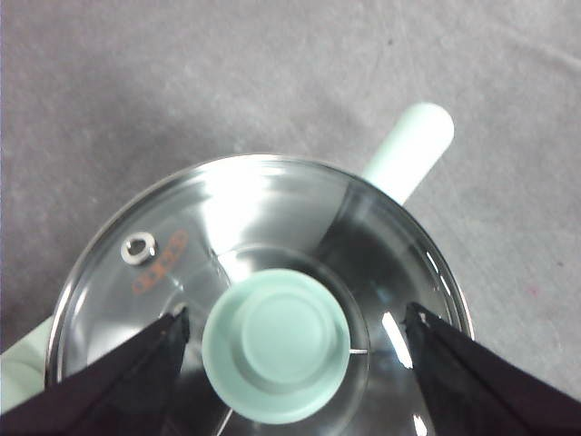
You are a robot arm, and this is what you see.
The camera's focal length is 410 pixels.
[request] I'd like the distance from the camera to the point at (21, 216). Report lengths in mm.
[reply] approximately 301 mm
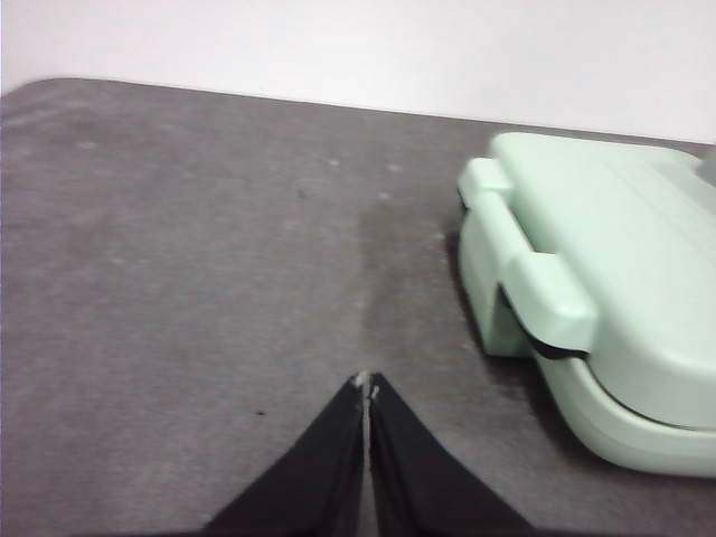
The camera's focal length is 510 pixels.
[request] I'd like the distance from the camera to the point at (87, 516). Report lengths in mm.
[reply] approximately 202 mm
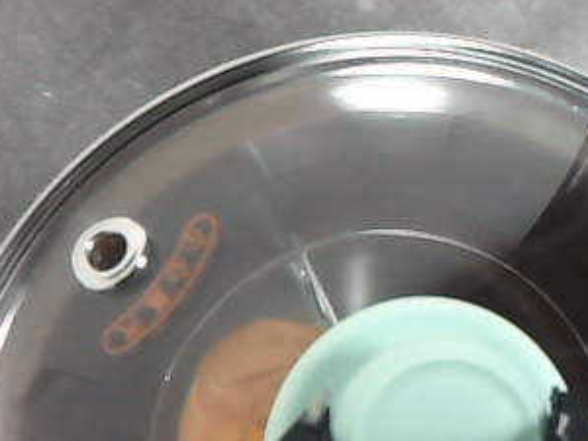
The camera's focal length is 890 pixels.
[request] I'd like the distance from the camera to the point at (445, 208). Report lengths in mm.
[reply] approximately 172 mm
